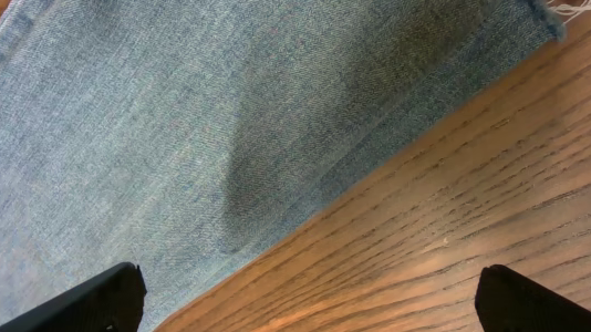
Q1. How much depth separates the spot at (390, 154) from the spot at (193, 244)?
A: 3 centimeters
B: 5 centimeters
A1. B: 5 centimeters

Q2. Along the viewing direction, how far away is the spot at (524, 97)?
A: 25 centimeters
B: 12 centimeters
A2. B: 12 centimeters

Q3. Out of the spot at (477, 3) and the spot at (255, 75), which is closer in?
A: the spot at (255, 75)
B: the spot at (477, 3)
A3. B: the spot at (477, 3)

